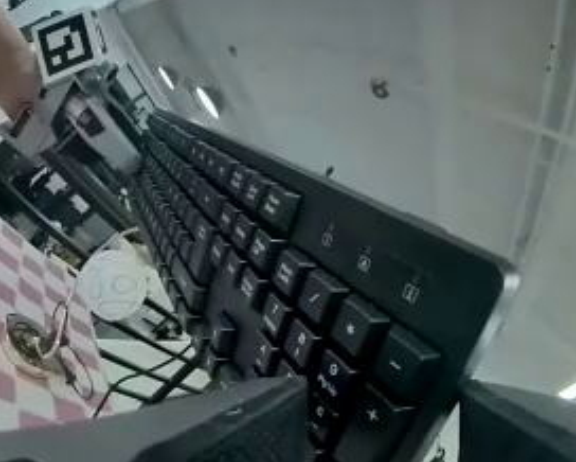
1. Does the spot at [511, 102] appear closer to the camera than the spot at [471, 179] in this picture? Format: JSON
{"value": true}
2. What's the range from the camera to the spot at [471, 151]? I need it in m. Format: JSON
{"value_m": 2.87}
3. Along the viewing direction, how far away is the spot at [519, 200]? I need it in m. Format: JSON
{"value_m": 2.68}
